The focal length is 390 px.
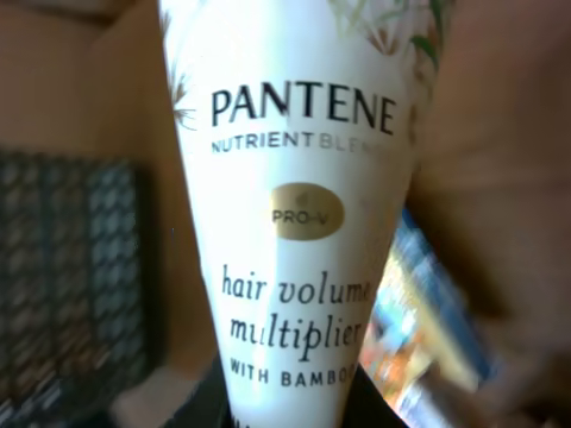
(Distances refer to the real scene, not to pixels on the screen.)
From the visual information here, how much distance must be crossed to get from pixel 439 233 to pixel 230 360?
22.1 cm

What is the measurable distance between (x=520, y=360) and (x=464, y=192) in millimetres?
103

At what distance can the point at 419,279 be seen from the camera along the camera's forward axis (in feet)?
0.710

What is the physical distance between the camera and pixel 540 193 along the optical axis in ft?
0.675

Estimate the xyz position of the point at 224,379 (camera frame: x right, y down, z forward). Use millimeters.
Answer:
(-11, 29, 68)

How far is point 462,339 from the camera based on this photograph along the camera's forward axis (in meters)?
0.205

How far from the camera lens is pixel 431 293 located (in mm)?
214

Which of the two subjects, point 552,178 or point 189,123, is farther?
point 552,178

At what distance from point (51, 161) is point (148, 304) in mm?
235

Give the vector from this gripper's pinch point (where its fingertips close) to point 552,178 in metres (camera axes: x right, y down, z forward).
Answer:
(0.141, -0.053, 0.106)

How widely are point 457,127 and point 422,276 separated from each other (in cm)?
9.6

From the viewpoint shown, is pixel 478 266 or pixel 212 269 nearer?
pixel 212 269

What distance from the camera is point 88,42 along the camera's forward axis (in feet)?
2.354

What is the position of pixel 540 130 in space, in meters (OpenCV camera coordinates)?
(0.135, -0.044, 0.203)

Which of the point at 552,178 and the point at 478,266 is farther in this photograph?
the point at 478,266

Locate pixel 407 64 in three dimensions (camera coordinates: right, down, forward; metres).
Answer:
(0.019, -0.023, 0.060)

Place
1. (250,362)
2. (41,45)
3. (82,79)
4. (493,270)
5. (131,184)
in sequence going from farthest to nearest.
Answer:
1. (82,79)
2. (41,45)
3. (131,184)
4. (493,270)
5. (250,362)

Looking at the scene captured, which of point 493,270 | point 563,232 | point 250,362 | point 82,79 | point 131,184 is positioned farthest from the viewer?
point 82,79

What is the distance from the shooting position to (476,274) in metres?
0.236

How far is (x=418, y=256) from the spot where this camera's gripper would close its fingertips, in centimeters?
14.6

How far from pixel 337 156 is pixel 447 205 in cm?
21.4

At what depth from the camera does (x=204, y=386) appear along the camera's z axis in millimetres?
66

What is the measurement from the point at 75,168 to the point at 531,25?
0.490 metres

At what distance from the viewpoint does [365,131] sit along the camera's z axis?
2.26 inches

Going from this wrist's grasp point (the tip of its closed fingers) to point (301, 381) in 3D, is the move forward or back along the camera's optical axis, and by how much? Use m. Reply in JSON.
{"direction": "back", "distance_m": 0.037}

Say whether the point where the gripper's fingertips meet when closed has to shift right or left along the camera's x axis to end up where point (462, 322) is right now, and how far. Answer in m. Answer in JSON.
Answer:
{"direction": "right", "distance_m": 0.096}

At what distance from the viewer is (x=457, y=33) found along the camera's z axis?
233 millimetres
